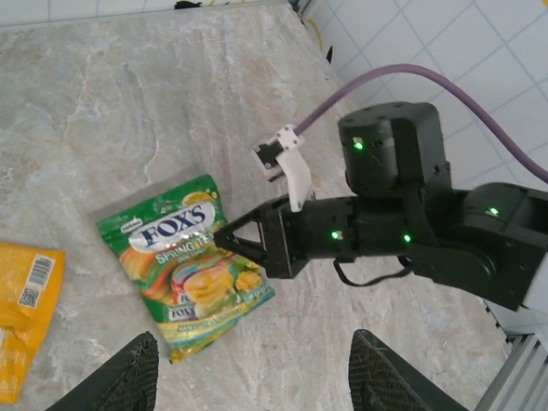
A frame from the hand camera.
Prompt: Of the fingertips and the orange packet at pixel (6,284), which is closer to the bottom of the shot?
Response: The fingertips.

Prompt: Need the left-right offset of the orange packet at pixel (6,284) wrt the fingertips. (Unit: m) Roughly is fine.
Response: 0.21 m left.

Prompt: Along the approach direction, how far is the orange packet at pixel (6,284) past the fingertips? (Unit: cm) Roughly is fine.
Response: 18 cm.

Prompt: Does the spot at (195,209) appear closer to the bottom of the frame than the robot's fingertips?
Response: No.

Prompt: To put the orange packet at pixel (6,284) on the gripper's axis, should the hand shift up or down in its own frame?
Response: Down.

